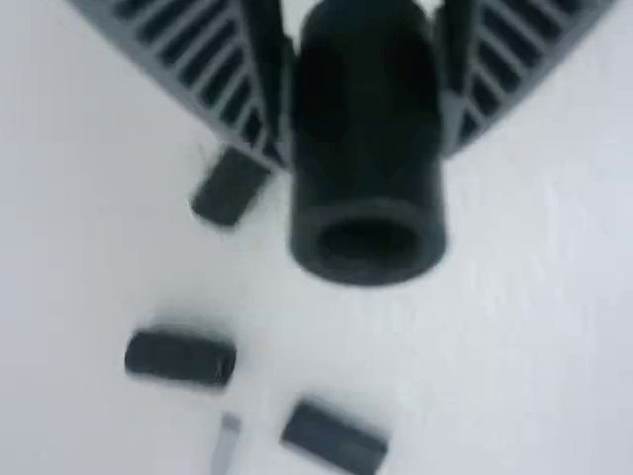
black sleeve in view	1
lens-to-point at [238, 344] distance	26.1 cm
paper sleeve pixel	paper sleeve not visible
range to the point at [314, 437]	23.9 cm
